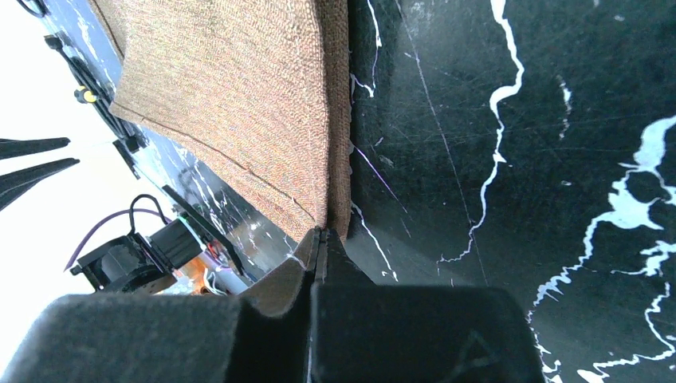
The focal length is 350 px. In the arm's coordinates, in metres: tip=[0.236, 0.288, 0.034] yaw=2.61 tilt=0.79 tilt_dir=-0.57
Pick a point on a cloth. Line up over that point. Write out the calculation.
Cloth: pixel (233, 84)
Going straight down, the gripper lands at: (343, 217)
Offset right in the picture ≈ -0.064 m
Offset up in the picture ≈ 0.041 m
Picture right, in the arm's axes = (cos(yaw), sin(yaw)) = (cos(2.61), sin(2.61)) = (-0.862, 0.507)
Picture up, in the arm's axes = (-sin(yaw), cos(yaw)) = (-0.507, -0.862)
Move = offset right * picture right + offset up * picture up = -0.064 * (-0.862, 0.507) + 0.041 * (-0.507, -0.862) = (0.034, -0.068) m
New position = tip + move = (0.236, 0.288) + (0.034, -0.068) = (0.270, 0.220) m
Length of the move = sqrt(0.034^2 + (-0.068)^2) = 0.076 m
Already lined up (within 0.02 m)? 0.076 >= 0.02, so no
